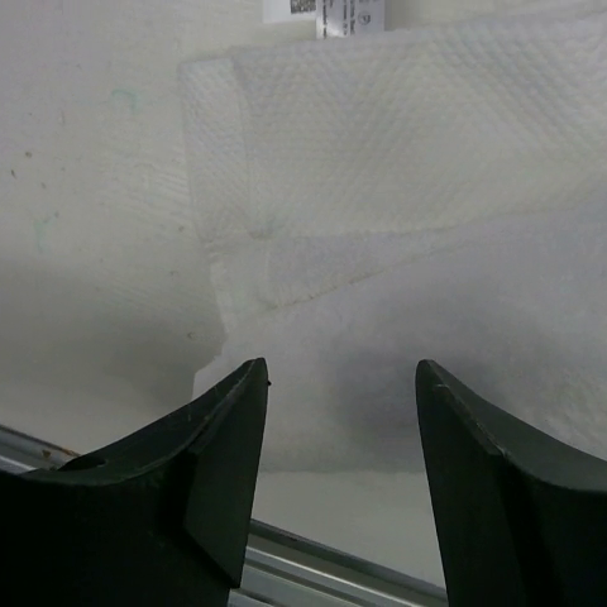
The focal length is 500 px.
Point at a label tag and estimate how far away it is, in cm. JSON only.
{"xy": [350, 19], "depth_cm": 19.6}
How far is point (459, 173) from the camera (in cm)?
20.9
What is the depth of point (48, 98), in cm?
23.5
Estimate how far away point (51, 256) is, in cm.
26.9
